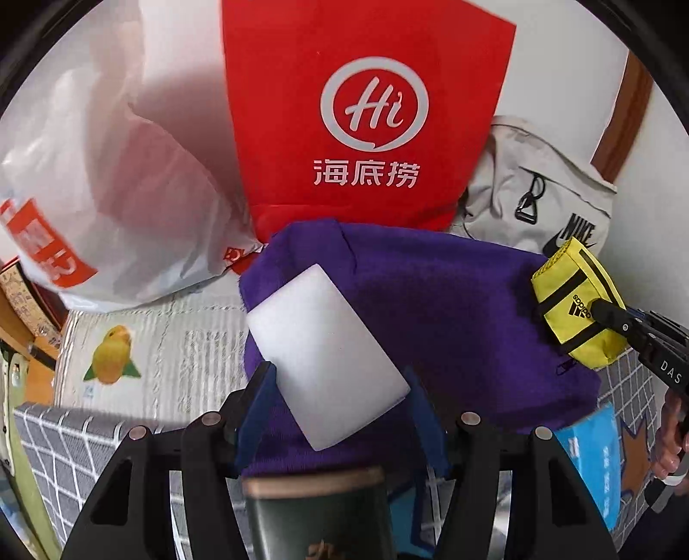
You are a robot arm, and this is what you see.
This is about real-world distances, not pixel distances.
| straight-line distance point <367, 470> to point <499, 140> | 34 cm. |
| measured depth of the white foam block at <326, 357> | 12 cm. |
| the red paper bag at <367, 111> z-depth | 16 cm. |
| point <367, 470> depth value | 12 cm. |
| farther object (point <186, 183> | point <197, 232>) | Point <197, 232>. |
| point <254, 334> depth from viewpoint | 13 cm. |
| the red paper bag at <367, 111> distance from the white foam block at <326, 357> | 18 cm. |
